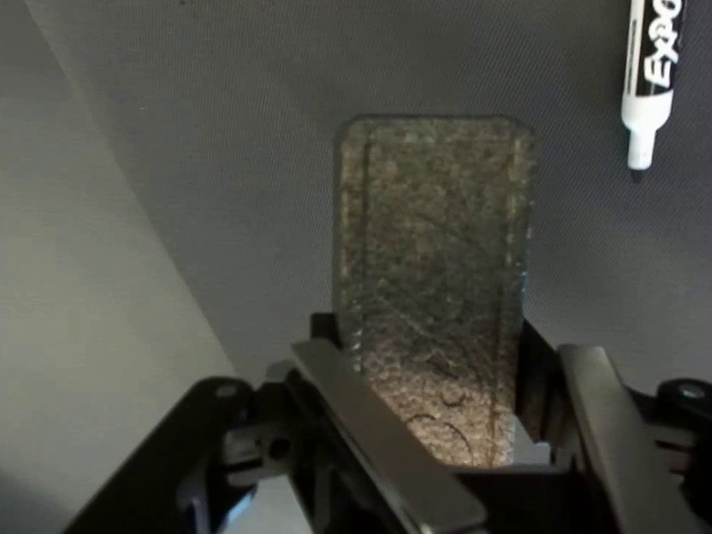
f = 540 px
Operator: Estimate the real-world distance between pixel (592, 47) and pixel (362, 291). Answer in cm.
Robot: 16 centimeters
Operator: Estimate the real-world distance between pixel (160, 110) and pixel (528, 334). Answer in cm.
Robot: 22 centimeters
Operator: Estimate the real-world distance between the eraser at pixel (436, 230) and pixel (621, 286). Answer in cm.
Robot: 19 centimeters
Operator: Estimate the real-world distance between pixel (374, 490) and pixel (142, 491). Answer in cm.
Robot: 4 centimeters
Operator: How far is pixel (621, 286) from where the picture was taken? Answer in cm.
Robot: 29 centimeters
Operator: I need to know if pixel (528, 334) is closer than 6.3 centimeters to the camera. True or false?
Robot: false
